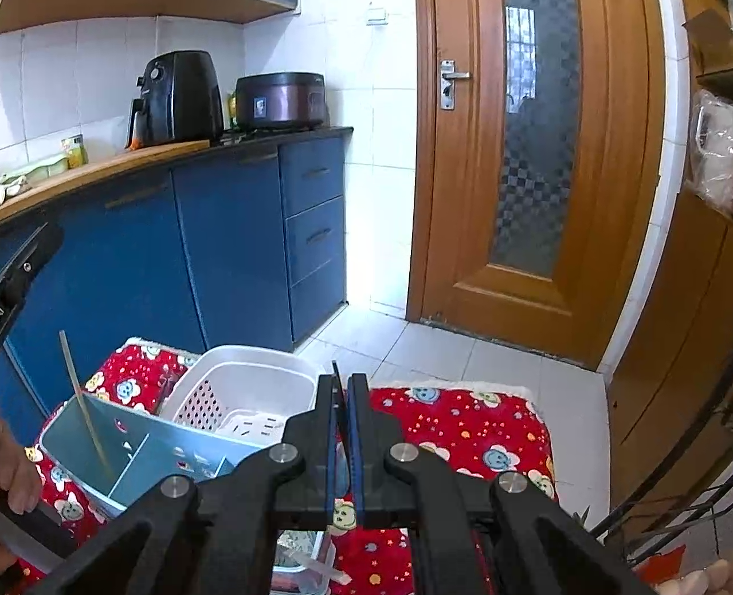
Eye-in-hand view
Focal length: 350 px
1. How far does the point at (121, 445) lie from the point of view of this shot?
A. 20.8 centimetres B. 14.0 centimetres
A. 20.8 centimetres
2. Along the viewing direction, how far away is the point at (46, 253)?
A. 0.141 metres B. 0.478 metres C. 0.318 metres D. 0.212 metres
A. 0.141 metres
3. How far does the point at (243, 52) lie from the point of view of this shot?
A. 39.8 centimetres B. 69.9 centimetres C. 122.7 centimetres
C. 122.7 centimetres
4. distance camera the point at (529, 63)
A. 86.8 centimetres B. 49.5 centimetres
A. 86.8 centimetres
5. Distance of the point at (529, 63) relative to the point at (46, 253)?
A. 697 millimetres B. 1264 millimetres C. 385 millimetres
B. 1264 millimetres
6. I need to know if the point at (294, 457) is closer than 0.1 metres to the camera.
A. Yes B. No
A. Yes
